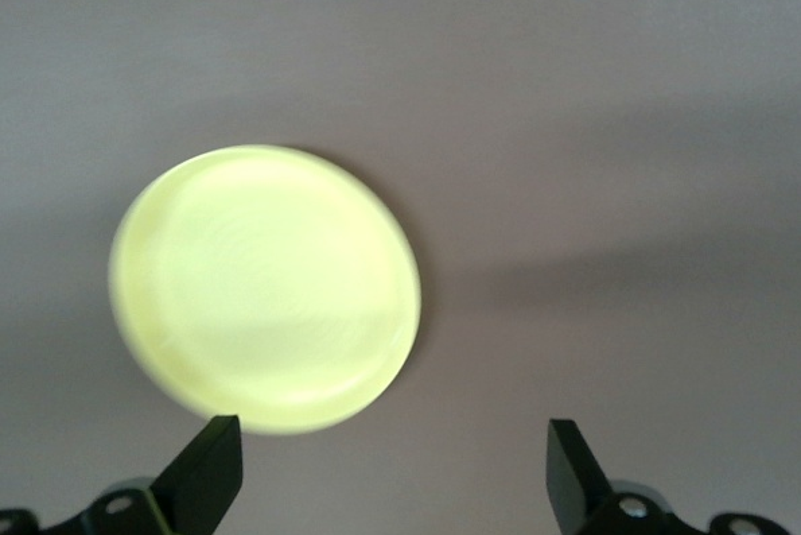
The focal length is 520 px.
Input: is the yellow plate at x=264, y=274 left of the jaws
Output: yes
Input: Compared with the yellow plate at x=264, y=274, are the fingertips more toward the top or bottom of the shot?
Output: bottom
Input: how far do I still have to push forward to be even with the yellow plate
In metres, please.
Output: 0.163 metres
